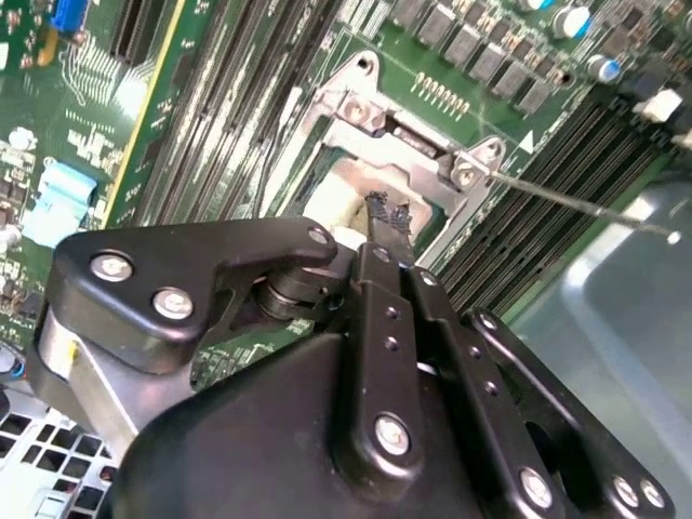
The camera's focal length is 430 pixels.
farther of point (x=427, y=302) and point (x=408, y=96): point (x=408, y=96)
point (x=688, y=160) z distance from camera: 156 millimetres
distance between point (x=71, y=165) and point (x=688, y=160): 228 millimetres
